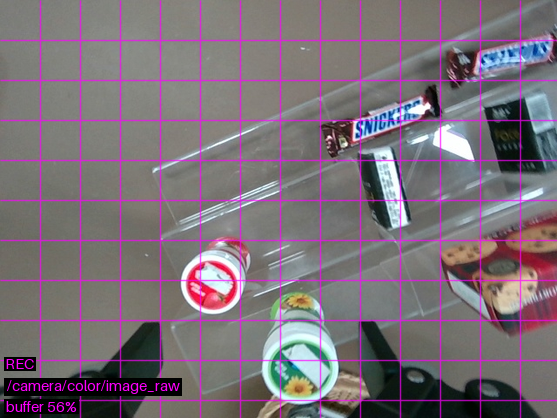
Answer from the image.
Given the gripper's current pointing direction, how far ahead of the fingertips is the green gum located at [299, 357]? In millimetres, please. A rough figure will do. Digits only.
71
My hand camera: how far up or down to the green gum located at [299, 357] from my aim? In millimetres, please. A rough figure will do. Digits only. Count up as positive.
-59
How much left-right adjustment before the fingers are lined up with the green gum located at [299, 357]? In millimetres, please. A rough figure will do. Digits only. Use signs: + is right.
21
